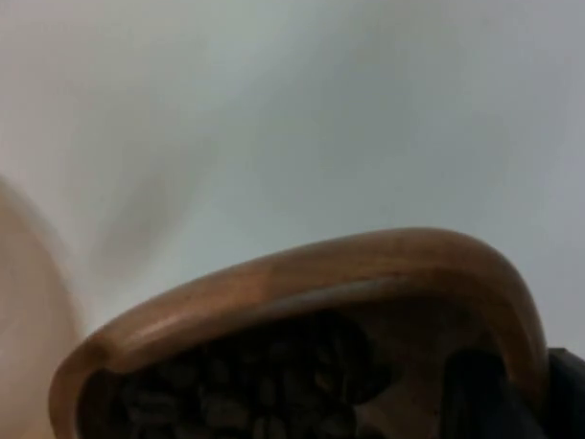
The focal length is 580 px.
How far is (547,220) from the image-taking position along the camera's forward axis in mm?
362

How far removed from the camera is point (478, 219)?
35.9 centimetres

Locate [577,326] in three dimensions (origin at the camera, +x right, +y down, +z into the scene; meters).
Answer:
(0.174, 0.066, 0.361)

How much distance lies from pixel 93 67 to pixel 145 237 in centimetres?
10.4

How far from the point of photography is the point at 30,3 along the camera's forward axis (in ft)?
1.135

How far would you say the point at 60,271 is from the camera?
34.1cm

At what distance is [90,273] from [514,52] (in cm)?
28.7

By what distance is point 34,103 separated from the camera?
1.131 ft

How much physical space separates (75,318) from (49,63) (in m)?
0.150

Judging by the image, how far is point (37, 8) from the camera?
346 millimetres

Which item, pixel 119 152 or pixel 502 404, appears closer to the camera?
pixel 502 404

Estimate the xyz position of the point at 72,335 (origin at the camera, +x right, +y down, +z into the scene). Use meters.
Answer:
(-0.128, 0.067, 0.340)

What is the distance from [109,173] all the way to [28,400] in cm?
13.9

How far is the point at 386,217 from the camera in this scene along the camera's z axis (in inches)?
14.02

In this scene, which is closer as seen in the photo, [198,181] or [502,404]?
[502,404]

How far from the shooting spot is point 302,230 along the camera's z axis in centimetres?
35.3

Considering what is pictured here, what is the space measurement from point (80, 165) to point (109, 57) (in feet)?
0.216

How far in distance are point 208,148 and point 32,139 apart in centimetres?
10.2

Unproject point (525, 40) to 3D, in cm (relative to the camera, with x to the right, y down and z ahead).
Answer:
(14.2, -10.9, 36.4)

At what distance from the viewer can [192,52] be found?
1.153 ft

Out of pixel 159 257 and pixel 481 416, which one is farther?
pixel 159 257
